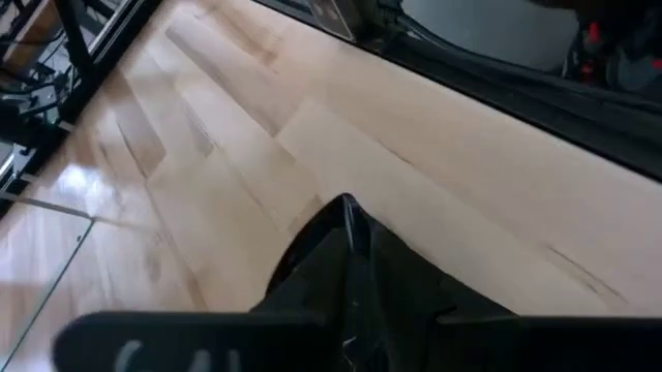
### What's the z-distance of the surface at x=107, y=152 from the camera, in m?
Maybe 0.478 m.

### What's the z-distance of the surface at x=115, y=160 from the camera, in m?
Maybe 0.452 m.

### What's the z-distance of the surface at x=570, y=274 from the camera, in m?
Maybe 0.151 m.

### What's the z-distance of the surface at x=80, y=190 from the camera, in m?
Maybe 0.474 m.

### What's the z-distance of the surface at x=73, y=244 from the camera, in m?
Maybe 0.421 m.

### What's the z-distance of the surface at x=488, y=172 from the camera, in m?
Maybe 0.187 m.

